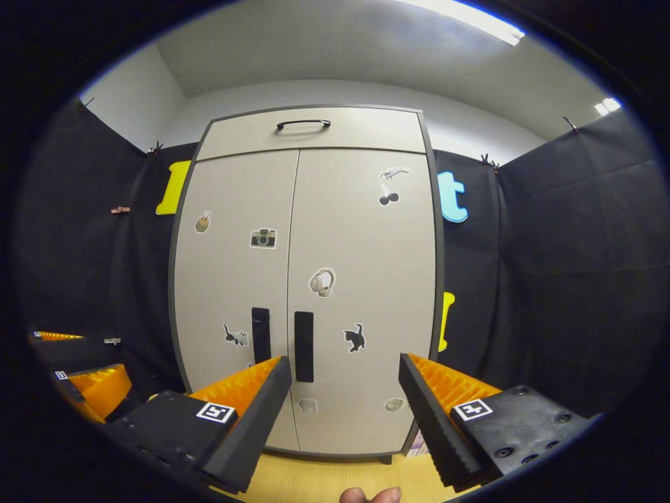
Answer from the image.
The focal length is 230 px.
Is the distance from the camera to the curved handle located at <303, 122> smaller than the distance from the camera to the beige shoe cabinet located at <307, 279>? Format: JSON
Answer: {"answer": false}
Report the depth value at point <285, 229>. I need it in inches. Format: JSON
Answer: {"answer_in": 15.8}
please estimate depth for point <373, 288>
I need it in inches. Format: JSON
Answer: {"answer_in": 14.7}
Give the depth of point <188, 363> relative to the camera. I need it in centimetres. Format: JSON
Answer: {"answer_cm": 36.9}
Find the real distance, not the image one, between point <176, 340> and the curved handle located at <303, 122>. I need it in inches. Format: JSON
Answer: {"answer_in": 25.0}
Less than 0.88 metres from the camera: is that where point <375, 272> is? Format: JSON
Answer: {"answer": true}
